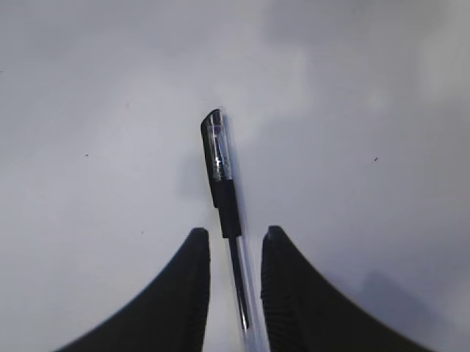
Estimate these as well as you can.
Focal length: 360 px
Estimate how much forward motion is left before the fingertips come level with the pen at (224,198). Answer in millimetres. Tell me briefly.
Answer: 65 millimeters more.
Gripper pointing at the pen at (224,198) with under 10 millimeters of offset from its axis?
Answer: Nope
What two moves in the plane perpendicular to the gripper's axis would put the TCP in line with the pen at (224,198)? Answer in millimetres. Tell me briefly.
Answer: Shift 3 millimeters left and 23 millimeters down.
